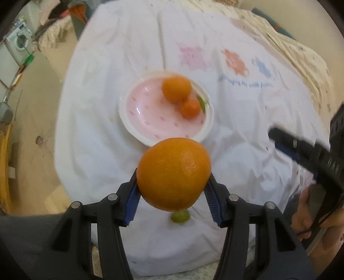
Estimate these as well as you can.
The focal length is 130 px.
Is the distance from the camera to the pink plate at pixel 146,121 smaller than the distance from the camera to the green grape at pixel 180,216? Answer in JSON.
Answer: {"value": false}
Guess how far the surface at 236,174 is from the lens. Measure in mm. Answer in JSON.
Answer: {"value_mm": 249}
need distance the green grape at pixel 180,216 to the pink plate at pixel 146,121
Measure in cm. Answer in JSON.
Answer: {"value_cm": 19.4}
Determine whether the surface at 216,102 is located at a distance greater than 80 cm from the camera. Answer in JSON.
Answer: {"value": false}
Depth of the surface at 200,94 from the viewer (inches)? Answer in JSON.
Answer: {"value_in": 11.8}
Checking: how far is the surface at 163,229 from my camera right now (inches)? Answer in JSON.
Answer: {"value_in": 7.5}
